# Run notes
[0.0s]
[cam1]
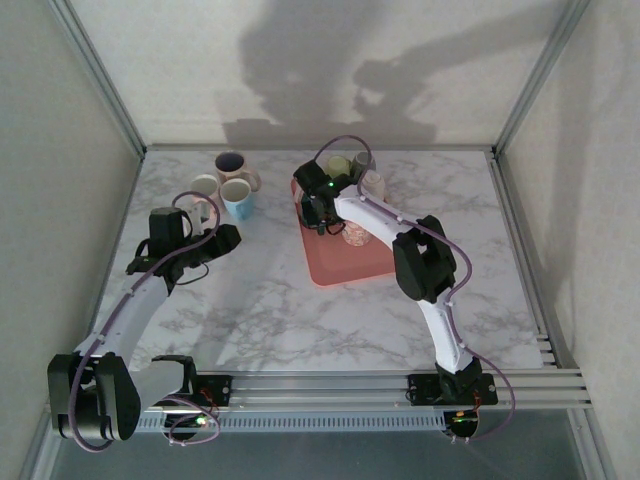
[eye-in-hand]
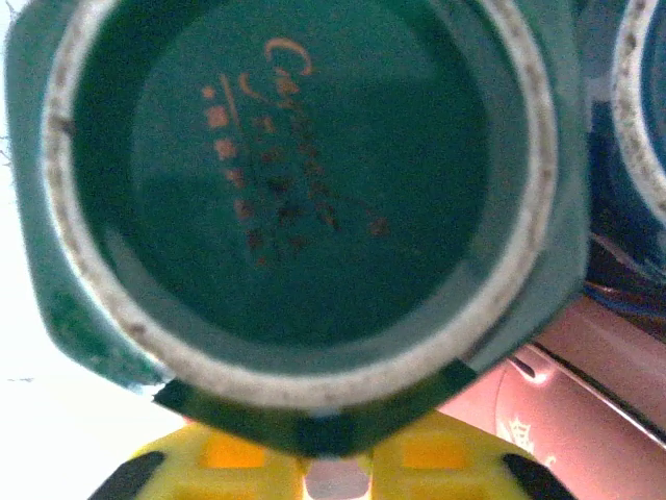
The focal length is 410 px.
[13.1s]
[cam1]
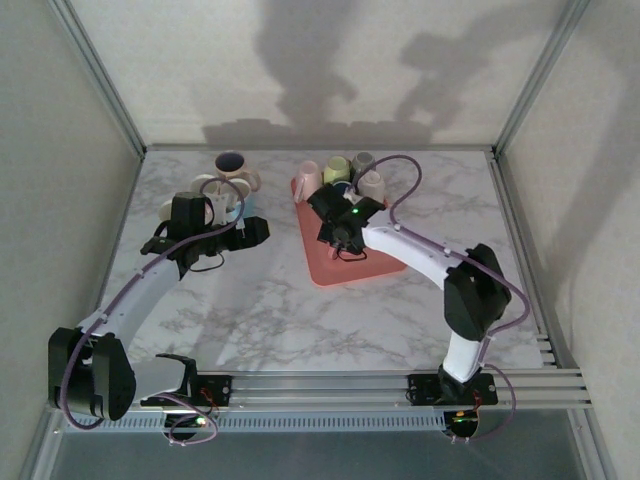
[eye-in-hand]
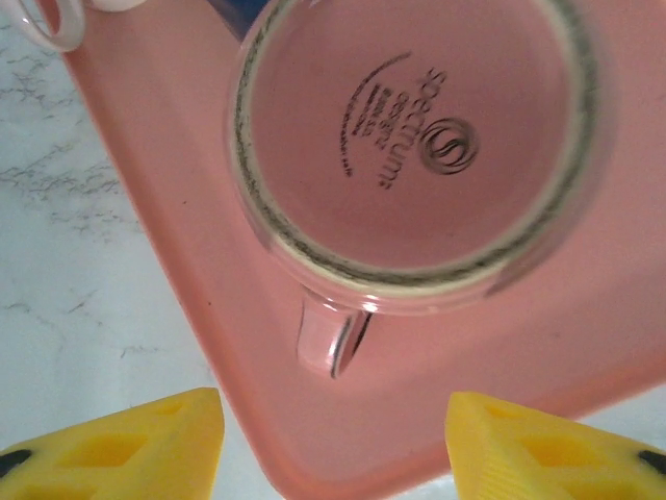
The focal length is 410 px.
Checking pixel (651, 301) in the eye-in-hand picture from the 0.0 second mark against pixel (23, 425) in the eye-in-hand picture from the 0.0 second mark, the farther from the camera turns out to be pixel (23, 425) in the eye-in-hand picture from the 0.0 second mark.
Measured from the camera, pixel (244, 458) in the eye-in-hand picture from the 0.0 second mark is 68 millimeters away.
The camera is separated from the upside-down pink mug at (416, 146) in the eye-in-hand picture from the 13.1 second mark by 86 millimeters.
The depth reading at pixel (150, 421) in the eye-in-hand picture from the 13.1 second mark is 74 millimeters.
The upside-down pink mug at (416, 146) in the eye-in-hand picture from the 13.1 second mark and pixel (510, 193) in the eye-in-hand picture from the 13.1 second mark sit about 21 millimeters from each other.
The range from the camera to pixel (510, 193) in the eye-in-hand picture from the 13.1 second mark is 82 millimeters.
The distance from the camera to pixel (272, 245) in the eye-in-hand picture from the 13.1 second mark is 91 millimeters.
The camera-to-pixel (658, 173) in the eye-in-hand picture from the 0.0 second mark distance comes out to 63 millimeters.
